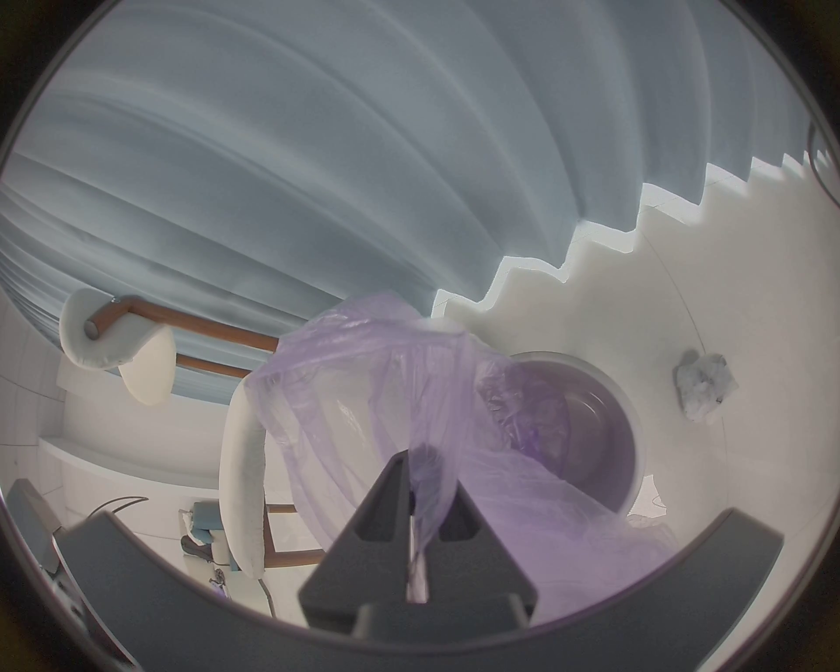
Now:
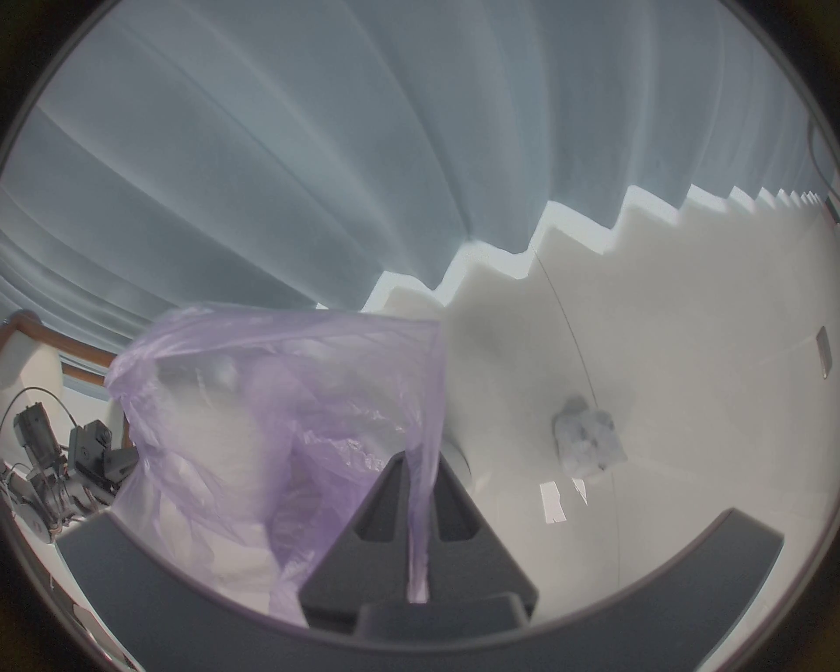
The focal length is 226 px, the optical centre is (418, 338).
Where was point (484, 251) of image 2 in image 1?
[597, 231]
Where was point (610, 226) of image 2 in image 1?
[698, 201]
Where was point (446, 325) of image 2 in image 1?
[571, 297]
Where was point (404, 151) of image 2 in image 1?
[542, 148]
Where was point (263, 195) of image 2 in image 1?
[419, 187]
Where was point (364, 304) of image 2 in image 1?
[490, 286]
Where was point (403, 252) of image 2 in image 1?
[540, 233]
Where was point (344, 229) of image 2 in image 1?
[478, 217]
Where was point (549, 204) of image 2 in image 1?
[644, 185]
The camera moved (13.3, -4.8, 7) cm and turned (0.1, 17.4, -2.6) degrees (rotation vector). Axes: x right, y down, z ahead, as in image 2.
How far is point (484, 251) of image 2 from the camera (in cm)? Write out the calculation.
Match in image 1: (597, 231)
Lens distortion: too large to triangulate
Depth ~ 42.7 cm
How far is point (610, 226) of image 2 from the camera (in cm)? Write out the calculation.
Match in image 1: (698, 201)
Lens distortion: too large to triangulate
Depth ~ 30.5 cm
